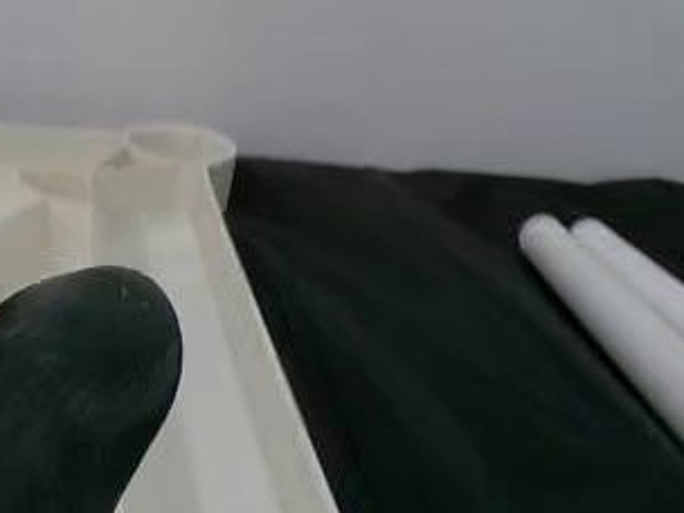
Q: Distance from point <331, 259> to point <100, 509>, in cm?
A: 40.0
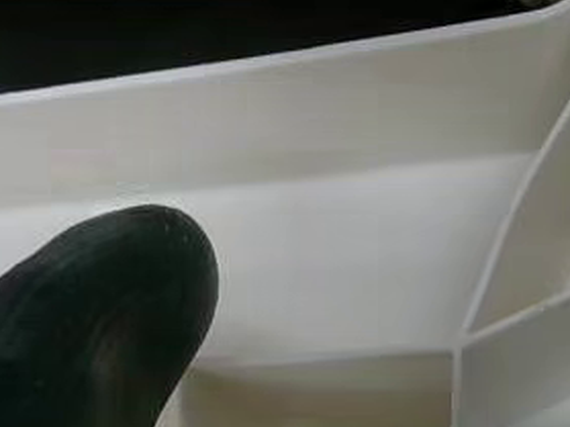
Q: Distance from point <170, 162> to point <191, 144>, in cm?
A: 0.7
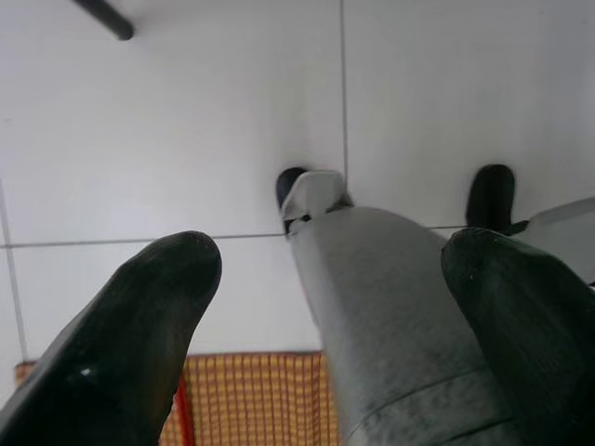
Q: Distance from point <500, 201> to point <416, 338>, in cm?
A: 56.7
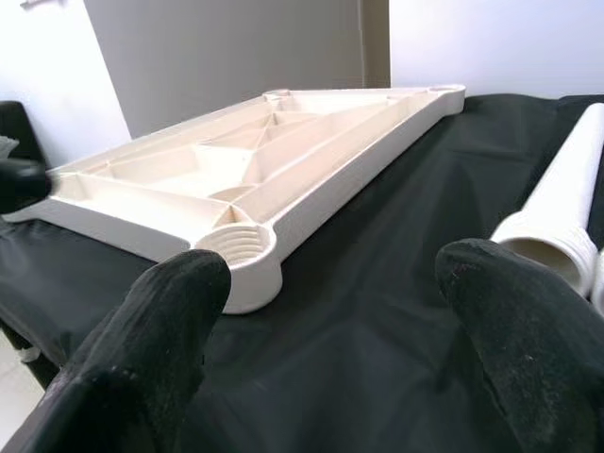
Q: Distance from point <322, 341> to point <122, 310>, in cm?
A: 14.5
